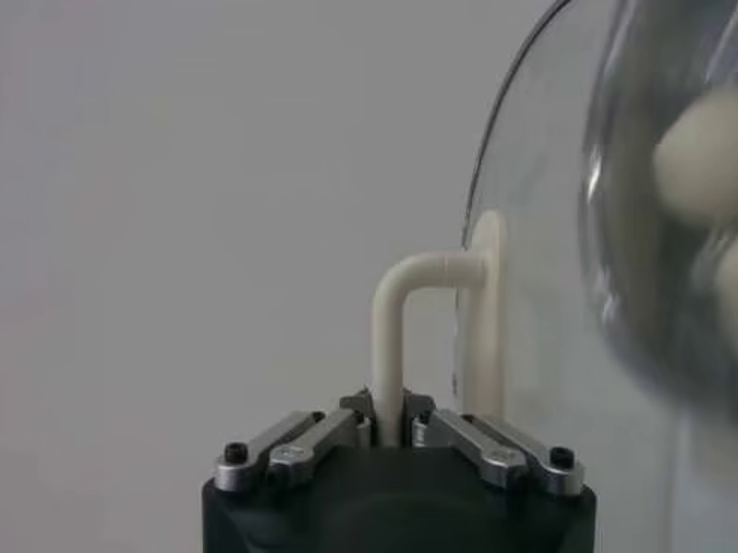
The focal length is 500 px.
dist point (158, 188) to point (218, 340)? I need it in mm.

180 millimetres

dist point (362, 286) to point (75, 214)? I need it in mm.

327 millimetres

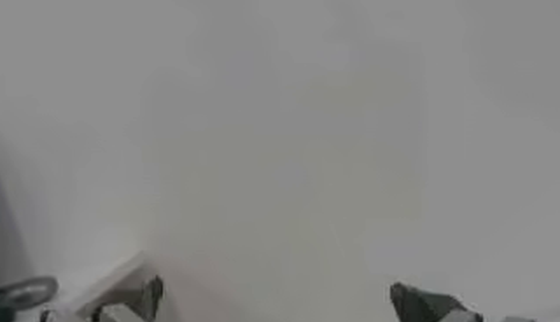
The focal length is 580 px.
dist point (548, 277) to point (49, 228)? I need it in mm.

650 millimetres

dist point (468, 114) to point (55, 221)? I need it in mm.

569 millimetres

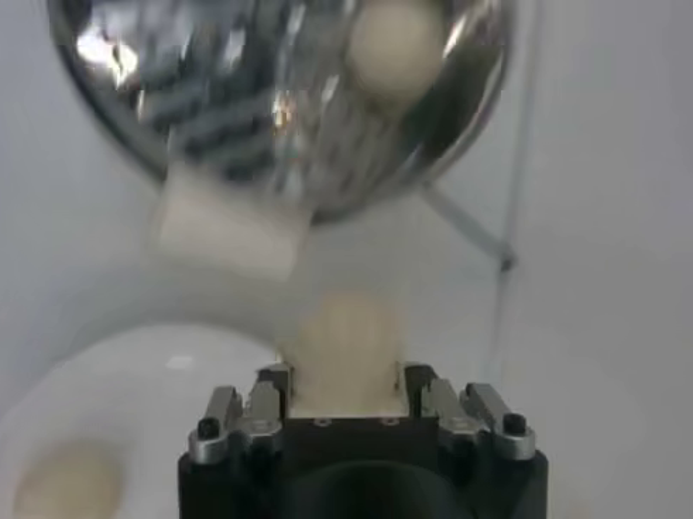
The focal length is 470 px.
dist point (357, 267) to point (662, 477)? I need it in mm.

375 millimetres

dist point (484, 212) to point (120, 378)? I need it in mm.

426 millimetres

